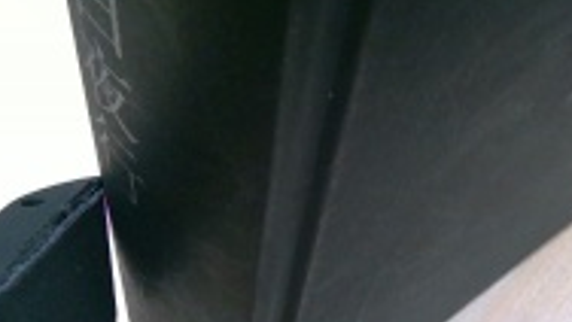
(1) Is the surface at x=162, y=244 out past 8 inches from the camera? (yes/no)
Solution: no
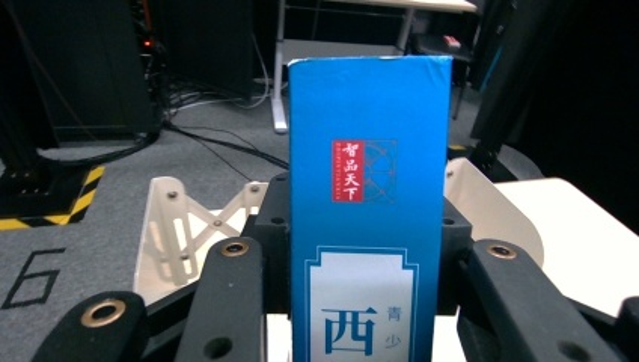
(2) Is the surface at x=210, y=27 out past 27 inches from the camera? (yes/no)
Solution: yes
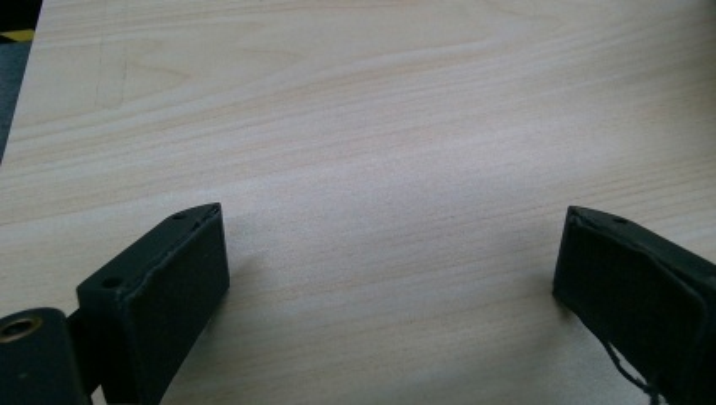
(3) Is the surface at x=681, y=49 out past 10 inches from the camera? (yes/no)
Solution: no
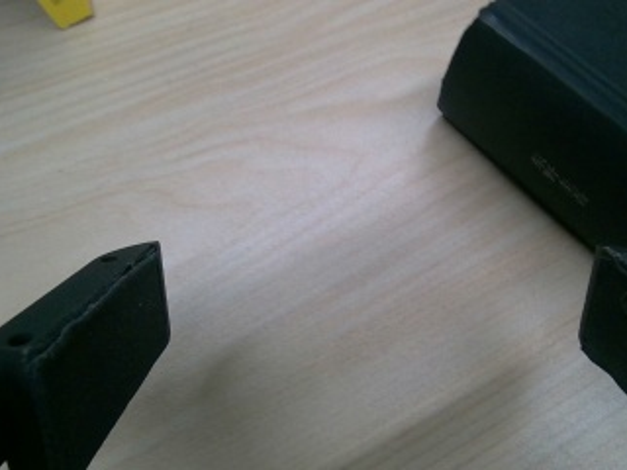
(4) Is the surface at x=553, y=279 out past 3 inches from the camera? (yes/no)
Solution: yes
